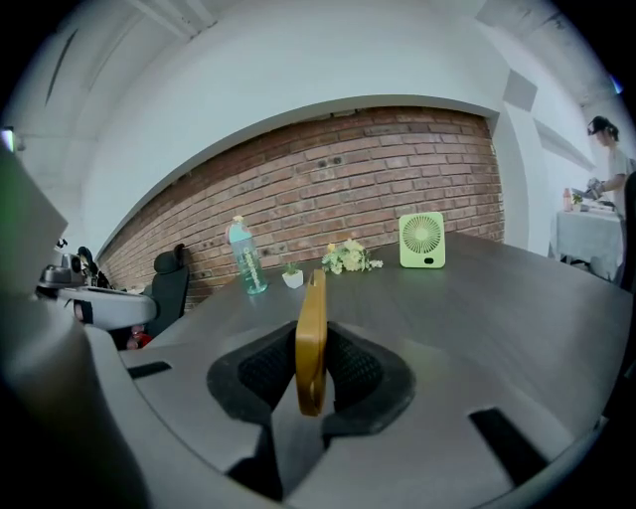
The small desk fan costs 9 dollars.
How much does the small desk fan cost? The small desk fan costs 9 dollars.
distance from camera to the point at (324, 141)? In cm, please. 62.2 centimetres
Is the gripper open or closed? The gripper is closed around a flat yellow-brown object.
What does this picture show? A wide-angle view shows a gripper holding a flat yellow-brown object over a dark grey table with a bottle, a small potted plant, flowers and a light green fan in front of a brick wall.
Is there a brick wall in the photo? Yes, there is.
